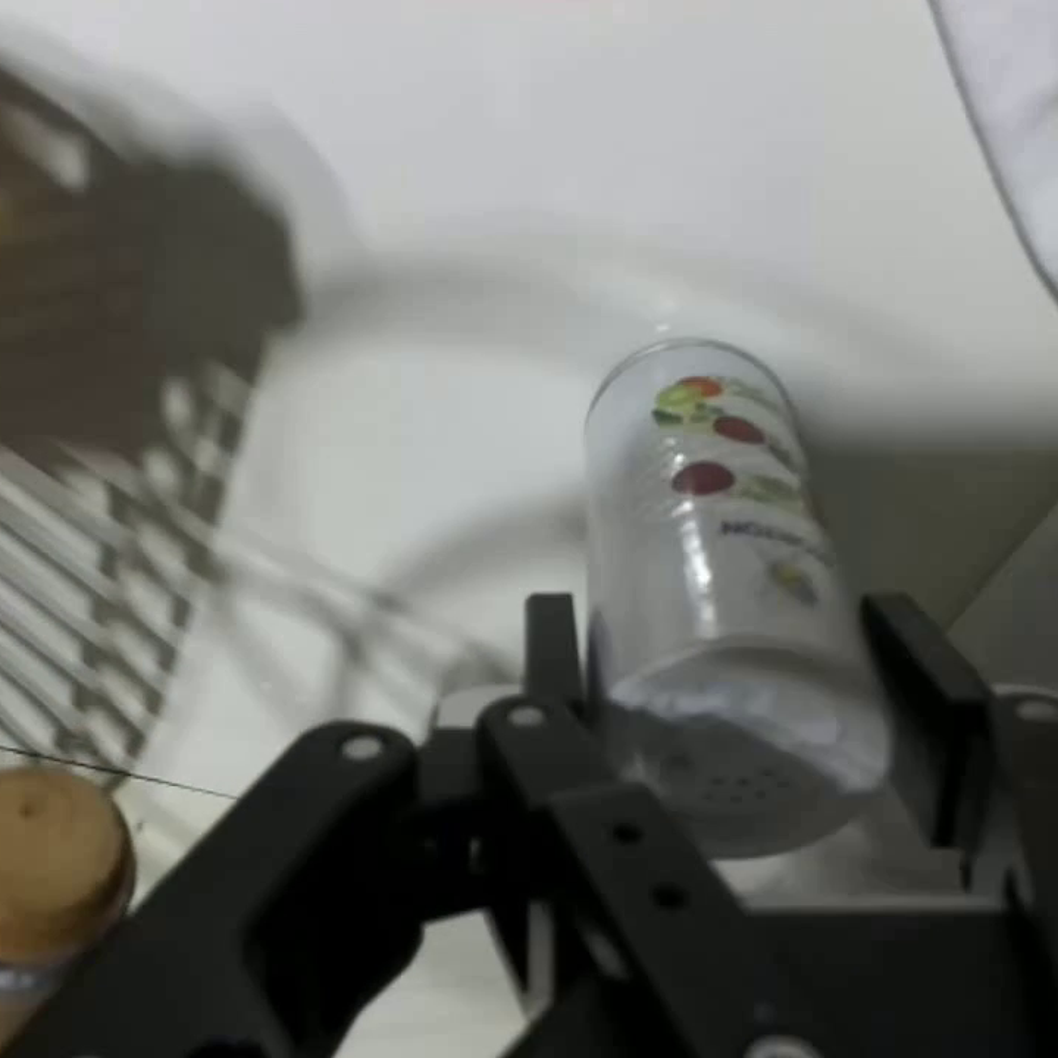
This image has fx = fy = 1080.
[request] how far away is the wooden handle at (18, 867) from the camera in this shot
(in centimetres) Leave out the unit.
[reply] 10.7
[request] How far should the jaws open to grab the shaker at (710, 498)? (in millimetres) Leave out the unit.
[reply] 37
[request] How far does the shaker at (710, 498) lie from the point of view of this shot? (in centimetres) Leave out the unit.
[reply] 16.2
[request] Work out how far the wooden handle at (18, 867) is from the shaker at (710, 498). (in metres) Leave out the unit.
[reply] 0.103
